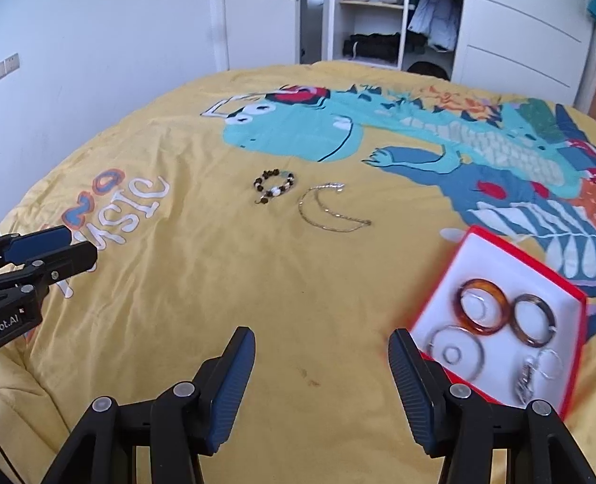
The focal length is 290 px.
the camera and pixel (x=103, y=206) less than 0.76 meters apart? yes
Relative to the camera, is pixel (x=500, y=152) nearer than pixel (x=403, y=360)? no
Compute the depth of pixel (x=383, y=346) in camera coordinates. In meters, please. 0.268 meters
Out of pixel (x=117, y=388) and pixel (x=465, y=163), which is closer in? pixel (x=117, y=388)
